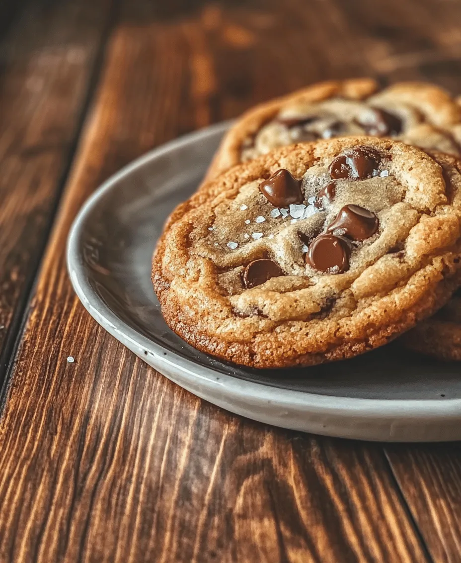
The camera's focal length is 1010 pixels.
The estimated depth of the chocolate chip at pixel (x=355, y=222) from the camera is twenty-seven centimetres.
